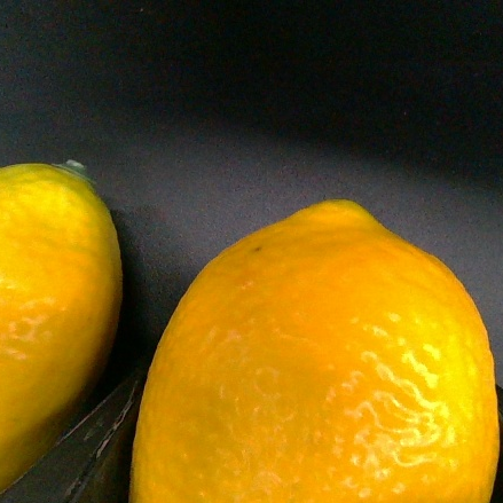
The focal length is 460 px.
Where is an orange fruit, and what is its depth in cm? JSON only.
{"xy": [320, 403], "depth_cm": 6.0}
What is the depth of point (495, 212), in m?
0.126
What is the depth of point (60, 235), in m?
0.089
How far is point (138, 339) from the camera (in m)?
0.124
